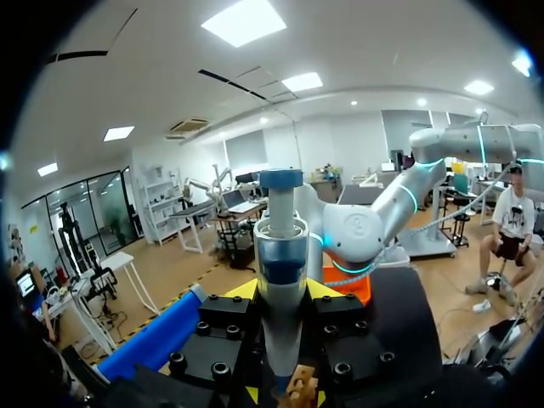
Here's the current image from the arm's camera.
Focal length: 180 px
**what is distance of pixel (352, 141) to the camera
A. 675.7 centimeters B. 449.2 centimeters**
B.

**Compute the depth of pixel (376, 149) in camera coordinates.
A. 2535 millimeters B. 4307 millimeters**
B.

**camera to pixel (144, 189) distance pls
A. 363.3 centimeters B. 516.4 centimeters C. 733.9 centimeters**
A.

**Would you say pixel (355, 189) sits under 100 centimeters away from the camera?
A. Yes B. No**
B.

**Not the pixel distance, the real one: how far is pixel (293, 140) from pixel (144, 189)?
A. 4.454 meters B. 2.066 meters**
A.

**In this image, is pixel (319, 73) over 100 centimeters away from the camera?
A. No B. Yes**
B.

